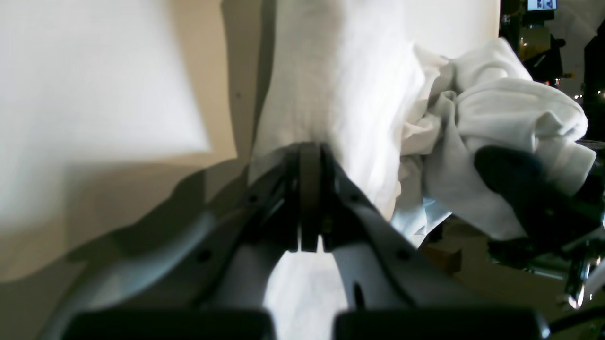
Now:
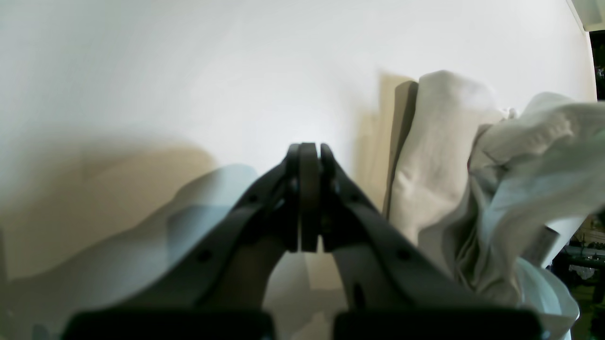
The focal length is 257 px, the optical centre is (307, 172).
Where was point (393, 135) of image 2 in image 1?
[249, 61]
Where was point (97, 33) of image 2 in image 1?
out of view
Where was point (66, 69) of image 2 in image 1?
out of view
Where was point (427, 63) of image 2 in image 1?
out of view
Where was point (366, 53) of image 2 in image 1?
out of view
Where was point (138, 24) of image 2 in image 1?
out of view
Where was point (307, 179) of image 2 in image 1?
on the gripper
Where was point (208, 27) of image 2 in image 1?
out of view
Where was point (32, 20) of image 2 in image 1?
out of view
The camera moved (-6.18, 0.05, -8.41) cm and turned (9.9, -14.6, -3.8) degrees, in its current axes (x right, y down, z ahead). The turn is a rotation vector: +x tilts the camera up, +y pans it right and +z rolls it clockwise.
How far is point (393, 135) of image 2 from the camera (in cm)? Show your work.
Same point in image 1: (249, 61)
Lens distortion: small
Without the rotation = (249, 61) rotated by (-9.9, 14.6, 3.8) degrees = (322, 111)
Parallax in x = 322 − 393 = -71 px
Pixels from centre = 322 − 307 = 15 px
Depth = (focal length × move right − pixels from centre × move ahead) / parallax = (257 × (-6.18) − 15 × (-8.41)) / (-71) = (-1588.26 − (-126.15)) / (-71) = -1462.11 / (-71) = 20.6 cm
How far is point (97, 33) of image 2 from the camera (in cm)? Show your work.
Same point in image 1: out of view, so can't triangulate
Estimated depth ≈ 10.3 cm
